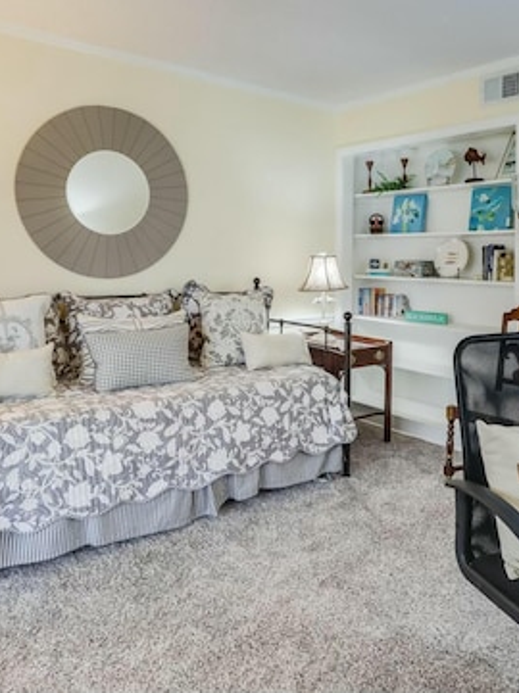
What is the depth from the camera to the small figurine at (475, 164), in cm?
404.3
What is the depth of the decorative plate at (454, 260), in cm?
419.1
